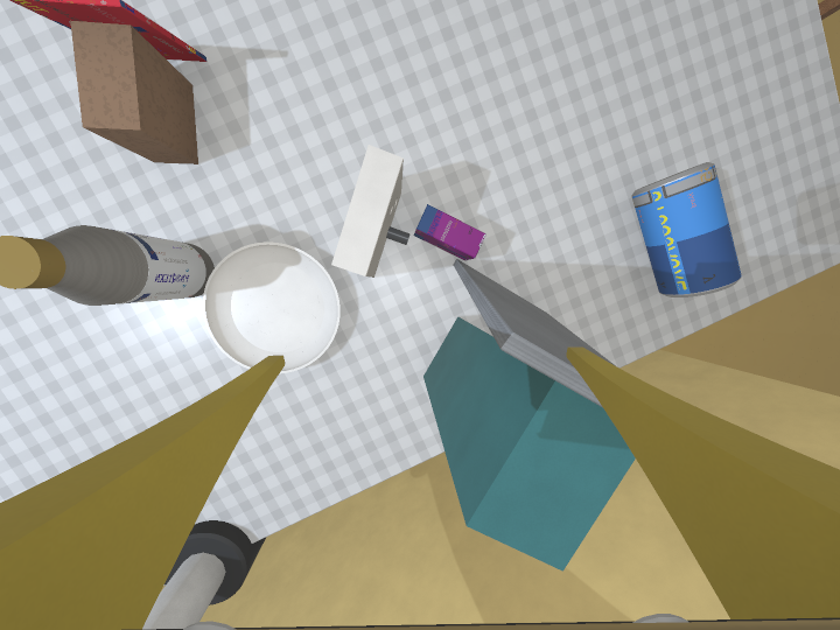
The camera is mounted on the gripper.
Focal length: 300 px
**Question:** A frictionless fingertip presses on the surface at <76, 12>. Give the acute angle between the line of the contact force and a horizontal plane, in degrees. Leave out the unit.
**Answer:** 17

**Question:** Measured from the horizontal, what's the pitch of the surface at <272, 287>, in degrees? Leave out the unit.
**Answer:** 0

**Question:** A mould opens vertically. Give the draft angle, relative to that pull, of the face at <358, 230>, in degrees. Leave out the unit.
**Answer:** 90

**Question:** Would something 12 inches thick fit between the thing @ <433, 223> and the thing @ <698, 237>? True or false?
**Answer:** False

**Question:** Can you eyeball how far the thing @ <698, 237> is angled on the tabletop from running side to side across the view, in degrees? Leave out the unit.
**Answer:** 68

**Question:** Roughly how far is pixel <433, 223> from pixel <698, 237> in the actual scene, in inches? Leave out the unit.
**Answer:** 10

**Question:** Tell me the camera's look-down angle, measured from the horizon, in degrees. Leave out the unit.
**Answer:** 82

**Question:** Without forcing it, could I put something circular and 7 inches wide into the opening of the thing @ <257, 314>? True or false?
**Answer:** False

